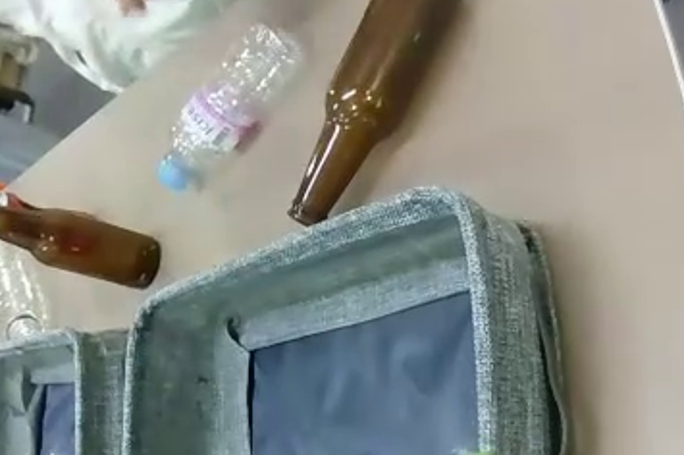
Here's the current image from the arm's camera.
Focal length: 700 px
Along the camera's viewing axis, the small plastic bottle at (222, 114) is 0.563 metres out.
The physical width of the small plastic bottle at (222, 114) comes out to 0.054 metres.
